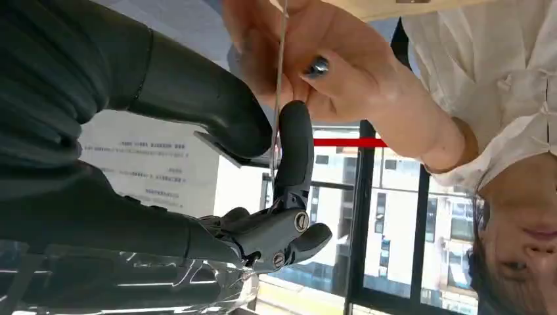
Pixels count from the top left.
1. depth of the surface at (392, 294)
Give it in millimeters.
3148 millimeters
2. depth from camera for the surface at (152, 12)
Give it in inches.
75.9 inches
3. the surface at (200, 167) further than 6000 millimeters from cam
No
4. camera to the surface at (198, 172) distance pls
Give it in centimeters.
319.7 centimeters
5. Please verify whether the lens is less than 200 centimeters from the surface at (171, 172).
No
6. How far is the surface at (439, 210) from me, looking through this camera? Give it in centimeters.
311.0 centimeters
